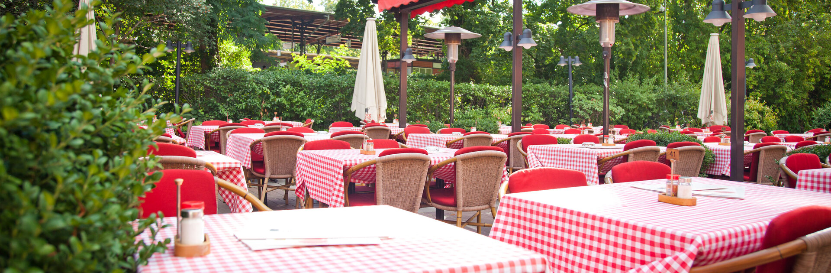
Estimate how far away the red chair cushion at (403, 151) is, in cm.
364.8
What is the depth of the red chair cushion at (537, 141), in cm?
600.4
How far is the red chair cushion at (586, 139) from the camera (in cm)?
649.6
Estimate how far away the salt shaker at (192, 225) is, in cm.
124.8
